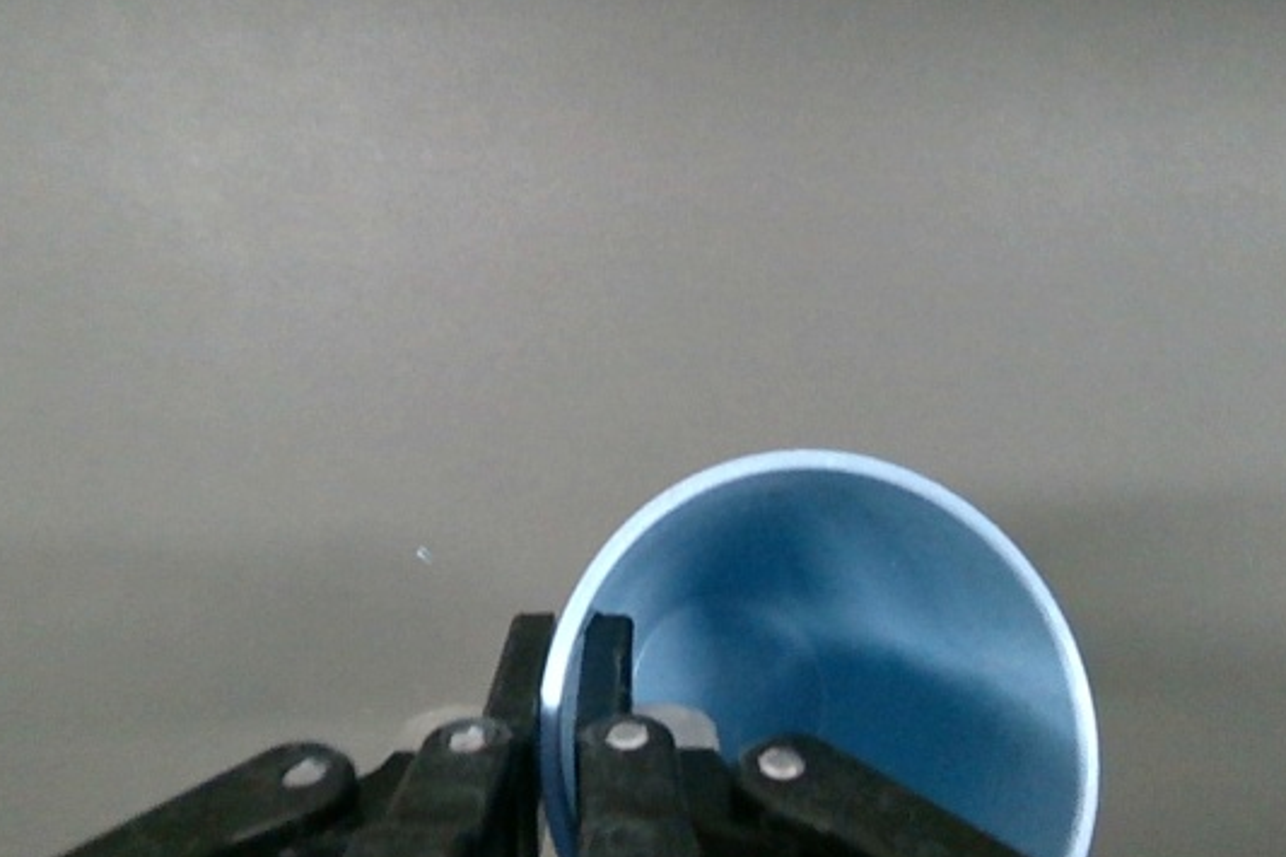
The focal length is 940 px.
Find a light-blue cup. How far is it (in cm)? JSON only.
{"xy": [821, 595], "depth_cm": 19.3}
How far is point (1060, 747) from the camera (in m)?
0.139
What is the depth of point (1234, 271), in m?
0.419
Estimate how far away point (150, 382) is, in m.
0.434
